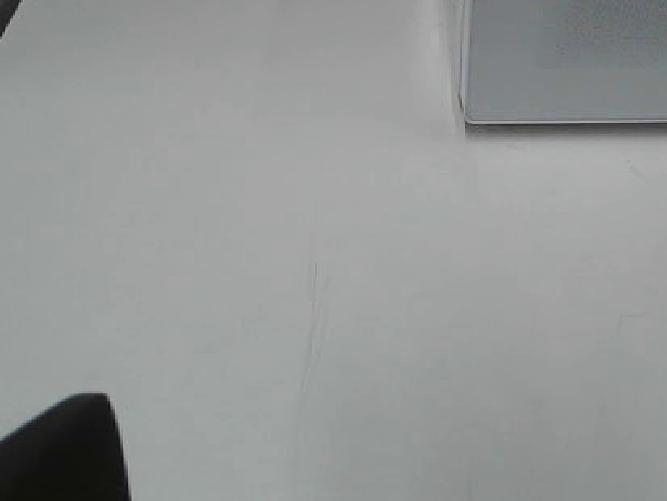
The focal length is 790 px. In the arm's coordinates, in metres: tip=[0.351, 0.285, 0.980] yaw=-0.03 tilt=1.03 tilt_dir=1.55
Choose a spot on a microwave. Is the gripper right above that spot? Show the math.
Microwave: at (608, 5)
Where the gripper would land: below the picture
Offset right in the picture ≈ 0.094 m
Offset up in the picture ≈ 0.345 m
Picture right, in the arm's axes = (cos(yaw), sin(yaw)) = (cos(-0.03), sin(-0.03)) = (1.000, -0.030)
Picture up, in the arm's axes = (-sin(yaw), cos(yaw)) = (0.030, 1.000)
Move = offset right · picture right + offset up · picture up = 0.094 · (1.000, -0.030) + 0.345 · (0.030, 1.000) = (0.104, 0.342) m
New position = tip + move = (0.351, 0.285) + (0.104, 0.342) = (0.455, 0.627) m
Length of the move = √(0.104² + 0.342²) = 0.357 m
Lined up (within 0.02 m)? 0.357 ≥ 0.02, so no
